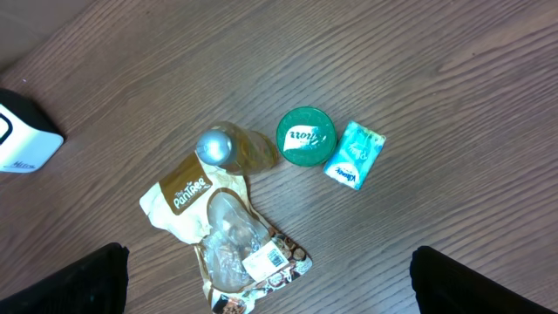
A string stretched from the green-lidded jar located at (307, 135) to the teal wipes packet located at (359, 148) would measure 8.7 centimeters.
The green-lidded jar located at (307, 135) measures 6.3 centimeters across.
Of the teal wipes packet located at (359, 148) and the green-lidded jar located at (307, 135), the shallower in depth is the green-lidded jar.
